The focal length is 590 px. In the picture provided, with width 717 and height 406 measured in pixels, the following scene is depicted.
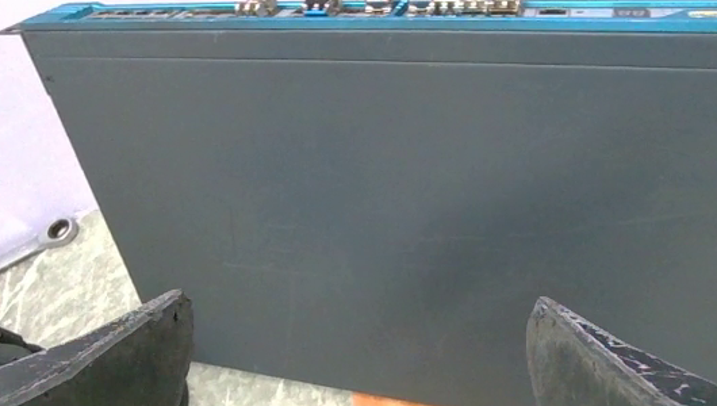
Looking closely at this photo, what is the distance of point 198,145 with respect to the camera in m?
0.368

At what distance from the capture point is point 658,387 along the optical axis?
0.278 feet

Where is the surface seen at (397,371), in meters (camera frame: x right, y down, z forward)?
(0.029, 0.126, 0.430)

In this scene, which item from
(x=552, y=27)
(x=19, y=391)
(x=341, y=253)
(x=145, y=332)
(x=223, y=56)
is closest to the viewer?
(x=19, y=391)

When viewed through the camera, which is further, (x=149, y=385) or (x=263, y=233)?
(x=263, y=233)

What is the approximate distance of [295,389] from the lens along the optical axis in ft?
1.647

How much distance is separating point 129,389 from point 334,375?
0.362 m

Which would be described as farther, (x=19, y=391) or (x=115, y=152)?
(x=115, y=152)

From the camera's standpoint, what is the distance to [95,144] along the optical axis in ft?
1.300

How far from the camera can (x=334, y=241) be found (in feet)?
1.232

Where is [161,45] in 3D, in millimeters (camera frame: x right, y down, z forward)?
(-110, -88, 336)

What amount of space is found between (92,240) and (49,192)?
6.8 centimetres

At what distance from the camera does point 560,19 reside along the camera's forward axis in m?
0.262

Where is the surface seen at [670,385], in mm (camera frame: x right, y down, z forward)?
(48, 28, 86)

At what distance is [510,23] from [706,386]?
0.213 metres

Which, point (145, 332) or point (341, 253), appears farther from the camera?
point (341, 253)

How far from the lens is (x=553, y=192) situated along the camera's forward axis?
0.306 m

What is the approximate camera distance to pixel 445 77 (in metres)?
0.291

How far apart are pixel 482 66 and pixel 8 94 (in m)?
0.477

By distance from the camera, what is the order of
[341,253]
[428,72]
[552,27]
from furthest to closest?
[341,253]
[428,72]
[552,27]

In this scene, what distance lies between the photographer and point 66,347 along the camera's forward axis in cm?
10.5

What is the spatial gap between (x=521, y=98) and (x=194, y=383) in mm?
396

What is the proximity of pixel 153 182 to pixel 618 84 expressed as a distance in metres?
0.292
